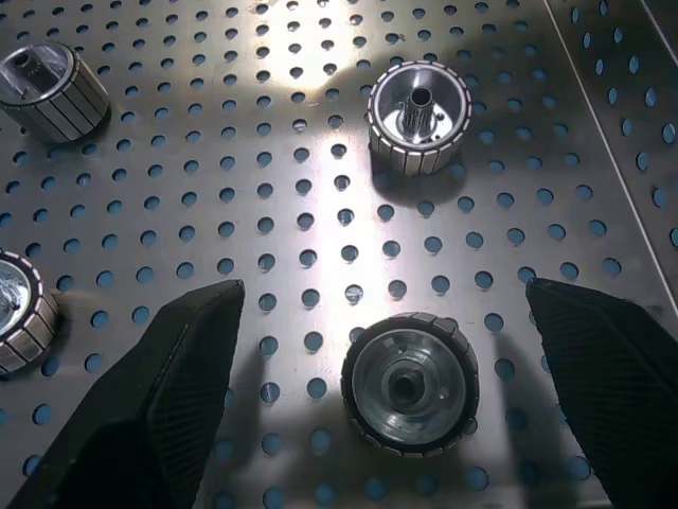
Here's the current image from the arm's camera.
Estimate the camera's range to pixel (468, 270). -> It's roughly 14.2 centimetres from the lens.
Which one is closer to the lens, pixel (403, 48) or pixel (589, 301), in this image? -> Pixel (589, 301) is nearer the lens.
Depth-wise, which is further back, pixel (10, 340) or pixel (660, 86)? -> Pixel (660, 86), it's more distant.
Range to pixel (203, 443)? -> Somewhere near 7.6 centimetres.
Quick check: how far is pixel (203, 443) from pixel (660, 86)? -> roughly 20.1 centimetres
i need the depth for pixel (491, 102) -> Pixel (491, 102) sits about 17.0 centimetres away.
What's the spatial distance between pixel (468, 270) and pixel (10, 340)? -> Estimated: 15.0 centimetres.
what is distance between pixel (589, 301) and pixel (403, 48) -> They're about 14.8 centimetres apart.
